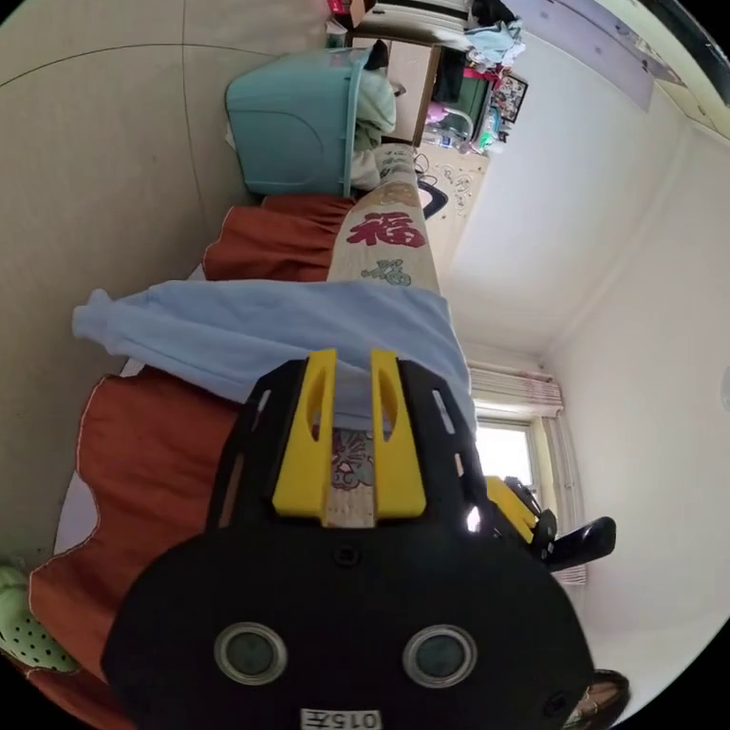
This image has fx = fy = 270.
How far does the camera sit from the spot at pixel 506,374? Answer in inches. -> 113.7 in
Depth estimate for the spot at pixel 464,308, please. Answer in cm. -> 292.7 cm
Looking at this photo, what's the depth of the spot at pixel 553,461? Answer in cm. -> 233.0 cm
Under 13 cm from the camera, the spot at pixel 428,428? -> yep
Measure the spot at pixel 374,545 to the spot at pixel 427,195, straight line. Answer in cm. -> 163.4 cm
